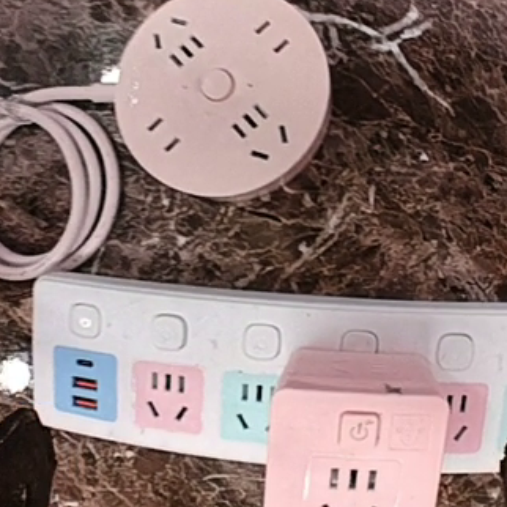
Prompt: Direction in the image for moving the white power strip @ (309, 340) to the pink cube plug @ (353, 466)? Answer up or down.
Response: Down.

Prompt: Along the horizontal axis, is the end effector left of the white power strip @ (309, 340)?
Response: Yep.

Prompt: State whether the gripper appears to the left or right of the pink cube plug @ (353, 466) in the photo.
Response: Left.

